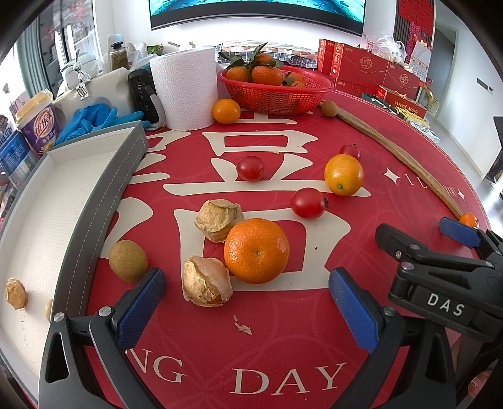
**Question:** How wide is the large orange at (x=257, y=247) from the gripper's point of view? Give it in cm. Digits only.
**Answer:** 3.3

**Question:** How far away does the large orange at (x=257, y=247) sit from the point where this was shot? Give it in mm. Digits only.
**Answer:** 92

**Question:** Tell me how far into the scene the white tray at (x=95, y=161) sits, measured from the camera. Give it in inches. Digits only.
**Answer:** 7.1

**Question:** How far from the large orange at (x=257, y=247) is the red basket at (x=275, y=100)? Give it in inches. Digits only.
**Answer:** 7.4

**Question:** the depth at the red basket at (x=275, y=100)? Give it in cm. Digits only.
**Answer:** 19.9

